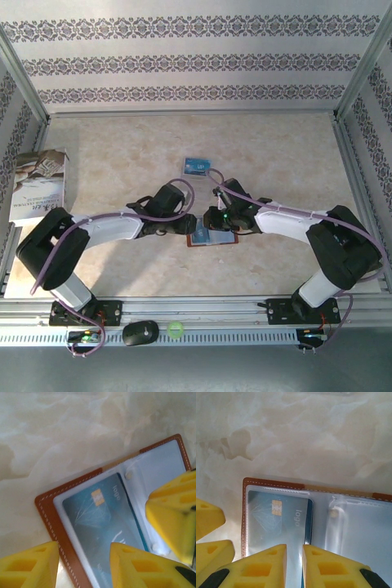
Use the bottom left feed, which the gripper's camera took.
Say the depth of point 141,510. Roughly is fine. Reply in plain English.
Roughly 141 mm.
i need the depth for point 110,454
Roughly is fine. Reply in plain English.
Its depth is about 139 mm.
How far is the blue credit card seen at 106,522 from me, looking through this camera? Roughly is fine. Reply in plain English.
Somewhere near 123 mm.
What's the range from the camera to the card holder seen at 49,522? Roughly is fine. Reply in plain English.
109 mm, roughly.
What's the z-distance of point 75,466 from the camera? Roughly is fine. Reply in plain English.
123 mm from the camera.
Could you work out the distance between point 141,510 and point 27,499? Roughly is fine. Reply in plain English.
Just about 93 mm.
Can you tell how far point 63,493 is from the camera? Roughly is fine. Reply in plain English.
Roughly 112 mm.
